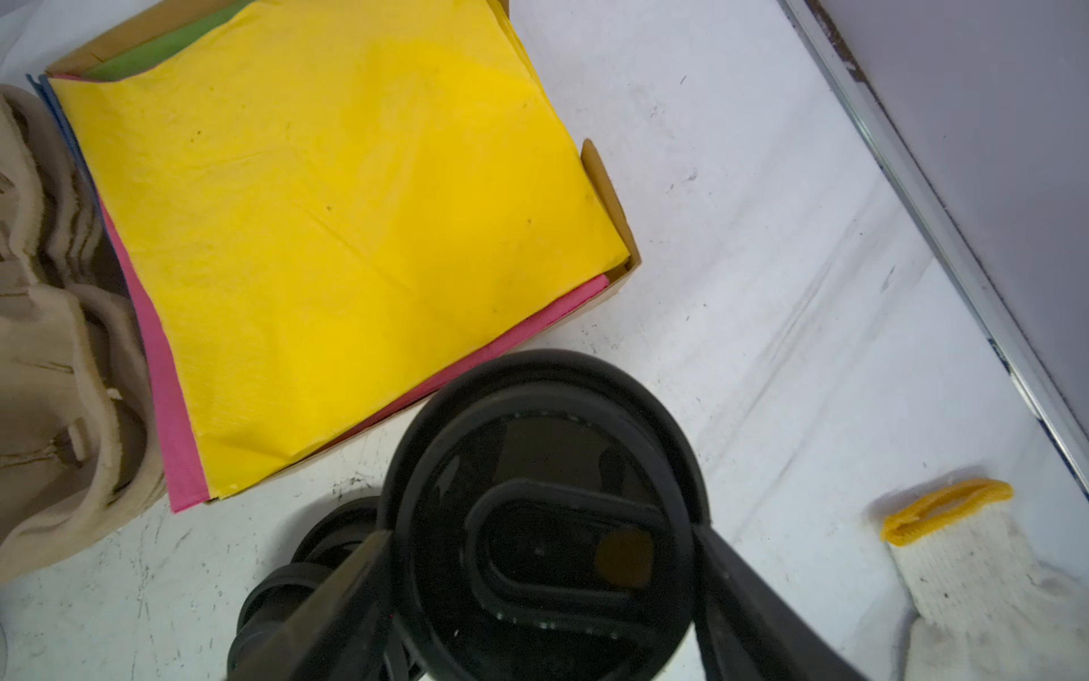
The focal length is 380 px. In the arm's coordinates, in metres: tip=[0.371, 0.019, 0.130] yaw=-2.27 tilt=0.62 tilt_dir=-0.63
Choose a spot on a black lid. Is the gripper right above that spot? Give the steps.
Black lid: at (543, 529)
Spot straight below the gripper: (540, 550)
Gap right in the image: about 0.000 m
Gap up in the image: about 0.006 m
Image right, in the arm's axes = (cos(yaw), sin(yaw)) = (cos(-2.27), sin(-2.27)) = (-0.644, -0.765)
Image up, in the arm's axes = (-sin(yaw), cos(yaw)) = (0.765, -0.644)
Move = gap right * image right + gap up * image up = 0.000 * (-0.644, -0.765) + 0.006 * (0.765, -0.644) = (0.005, -0.004) m
New position = tip + move = (0.371, 0.019) + (0.005, -0.004) = (0.376, 0.015) m
Length of the move = sqrt(0.005^2 + (-0.004)^2) = 0.006 m
Lined up (within 0.02 m)? 0.006 < 0.02, so yes
